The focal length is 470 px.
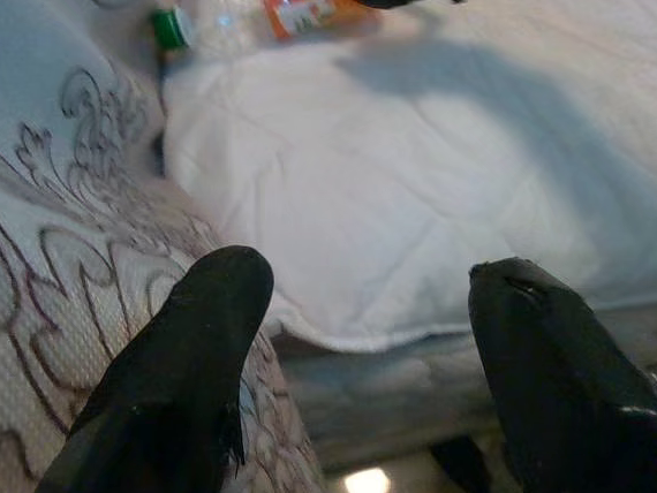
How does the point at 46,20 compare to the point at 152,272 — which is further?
the point at 46,20

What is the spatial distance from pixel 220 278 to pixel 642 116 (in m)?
0.37

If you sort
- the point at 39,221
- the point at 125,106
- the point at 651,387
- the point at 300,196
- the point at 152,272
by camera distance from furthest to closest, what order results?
the point at 300,196 > the point at 125,106 > the point at 152,272 > the point at 39,221 > the point at 651,387

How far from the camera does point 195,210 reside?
11.31 inches

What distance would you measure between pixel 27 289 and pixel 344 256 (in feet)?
0.66

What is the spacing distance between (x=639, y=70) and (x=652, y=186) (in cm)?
10.0

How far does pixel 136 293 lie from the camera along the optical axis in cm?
13.0

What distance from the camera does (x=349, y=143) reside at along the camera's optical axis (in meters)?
0.31

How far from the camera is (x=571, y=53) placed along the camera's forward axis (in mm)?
360

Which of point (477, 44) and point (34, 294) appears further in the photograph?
point (477, 44)

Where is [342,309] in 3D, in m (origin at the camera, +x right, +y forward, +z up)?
(0.008, 0.277, -0.037)

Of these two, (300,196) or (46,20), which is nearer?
(46,20)

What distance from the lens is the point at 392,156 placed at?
0.31 metres

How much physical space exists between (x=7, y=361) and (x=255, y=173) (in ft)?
0.75

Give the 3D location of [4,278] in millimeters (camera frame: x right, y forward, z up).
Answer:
(-64, 90, -6)

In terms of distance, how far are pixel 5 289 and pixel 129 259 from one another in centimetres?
5.4

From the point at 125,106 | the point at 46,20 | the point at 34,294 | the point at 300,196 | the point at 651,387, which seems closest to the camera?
the point at 651,387

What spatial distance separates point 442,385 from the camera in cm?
38.6

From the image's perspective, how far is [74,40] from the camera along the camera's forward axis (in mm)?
191

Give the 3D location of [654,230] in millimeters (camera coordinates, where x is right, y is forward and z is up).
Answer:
(224, 321, 11)

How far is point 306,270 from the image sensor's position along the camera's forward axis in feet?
0.91

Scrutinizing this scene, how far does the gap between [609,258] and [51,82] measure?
33.5 centimetres

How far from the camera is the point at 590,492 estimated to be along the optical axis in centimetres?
6.2
